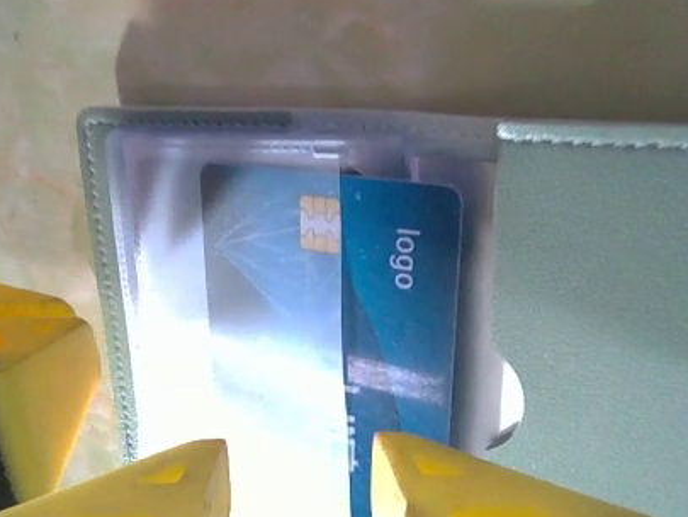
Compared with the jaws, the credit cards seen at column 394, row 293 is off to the right.
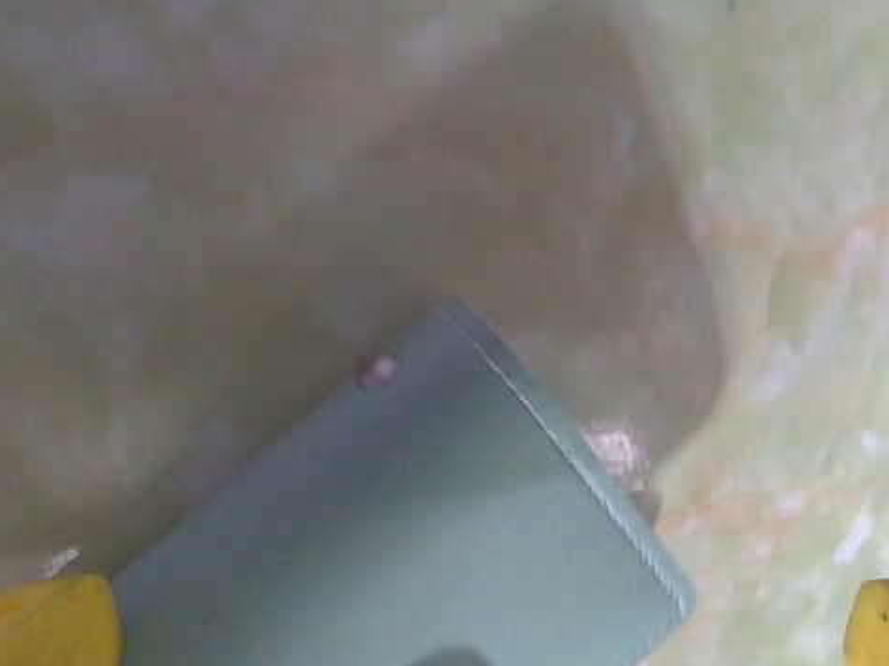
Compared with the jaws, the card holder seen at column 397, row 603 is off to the left.
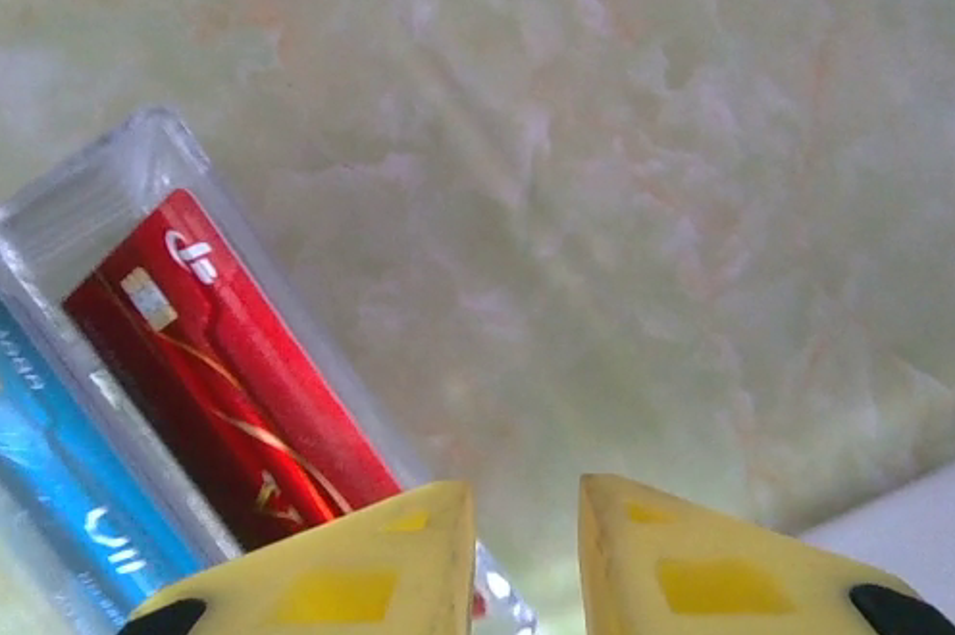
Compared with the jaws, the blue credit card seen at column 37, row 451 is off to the left.
